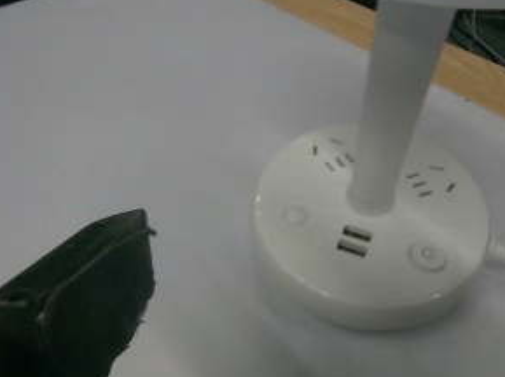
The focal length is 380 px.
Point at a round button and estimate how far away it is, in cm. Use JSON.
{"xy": [428, 257], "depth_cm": 16.5}
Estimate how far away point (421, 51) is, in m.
0.117
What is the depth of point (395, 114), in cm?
13.7
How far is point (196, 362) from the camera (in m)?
0.168
